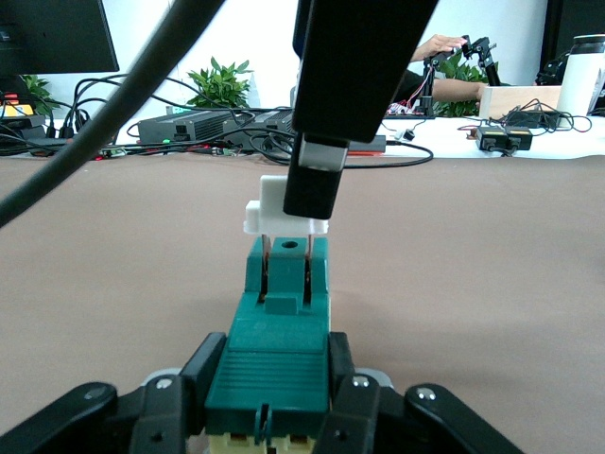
Input: Find a small white plastic sliding block. Give the pixel, then the depth in metres.
Output: column 274, row 215, 0.19 m
